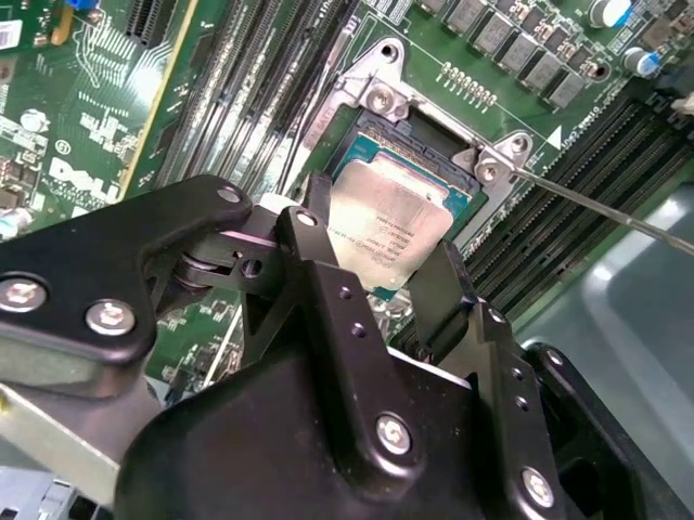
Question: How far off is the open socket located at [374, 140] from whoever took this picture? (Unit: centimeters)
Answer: Roughly 14.7 centimetres from the viewpoint.

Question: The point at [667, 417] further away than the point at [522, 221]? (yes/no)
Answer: No

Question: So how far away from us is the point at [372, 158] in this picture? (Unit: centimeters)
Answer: About 14.6 centimetres.

